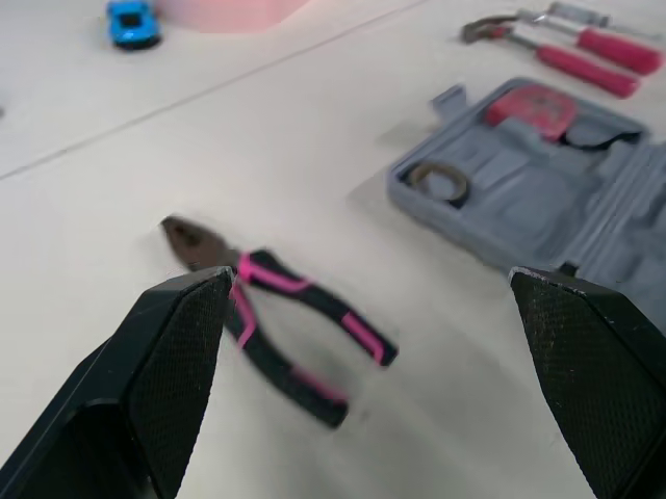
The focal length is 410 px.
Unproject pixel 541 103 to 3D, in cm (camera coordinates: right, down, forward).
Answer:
(17.0, -11.9, 33.3)

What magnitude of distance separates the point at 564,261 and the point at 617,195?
8.0 centimetres

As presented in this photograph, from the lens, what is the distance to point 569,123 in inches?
12.78

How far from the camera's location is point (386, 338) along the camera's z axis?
0.696ft

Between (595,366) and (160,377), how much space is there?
73mm

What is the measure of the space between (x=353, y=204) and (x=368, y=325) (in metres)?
0.098

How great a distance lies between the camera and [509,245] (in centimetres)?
23.6

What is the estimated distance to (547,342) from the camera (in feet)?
0.288

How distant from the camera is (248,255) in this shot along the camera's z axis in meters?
0.226

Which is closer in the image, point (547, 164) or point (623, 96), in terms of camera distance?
point (547, 164)

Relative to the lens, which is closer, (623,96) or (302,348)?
(302,348)

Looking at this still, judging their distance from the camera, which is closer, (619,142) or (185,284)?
(185,284)

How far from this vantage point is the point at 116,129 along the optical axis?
323 mm

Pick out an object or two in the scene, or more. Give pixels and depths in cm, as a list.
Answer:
- pliers (275, 276): 22.0 cm

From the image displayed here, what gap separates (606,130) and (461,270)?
204mm

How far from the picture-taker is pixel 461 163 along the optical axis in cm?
29.8

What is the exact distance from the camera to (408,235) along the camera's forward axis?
0.259 meters

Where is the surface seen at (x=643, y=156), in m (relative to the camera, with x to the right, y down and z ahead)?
(0.227, -0.068, 0.297)
